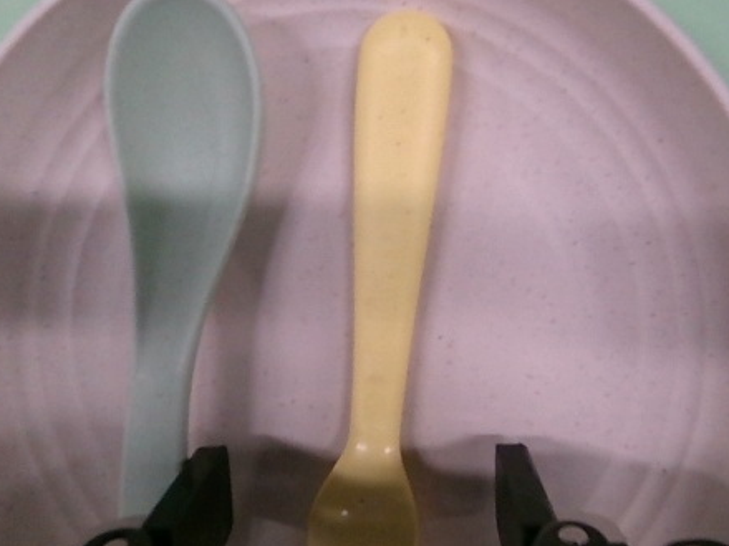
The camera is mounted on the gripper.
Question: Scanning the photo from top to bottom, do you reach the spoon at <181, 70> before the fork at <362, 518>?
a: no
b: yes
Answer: b

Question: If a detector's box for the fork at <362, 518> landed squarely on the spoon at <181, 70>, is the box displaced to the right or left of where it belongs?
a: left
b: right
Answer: a

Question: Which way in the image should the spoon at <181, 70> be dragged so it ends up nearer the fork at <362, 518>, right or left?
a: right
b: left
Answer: a

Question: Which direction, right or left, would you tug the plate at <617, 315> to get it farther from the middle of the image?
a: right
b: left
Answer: a

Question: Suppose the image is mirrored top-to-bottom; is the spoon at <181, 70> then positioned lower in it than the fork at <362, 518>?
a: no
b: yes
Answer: b

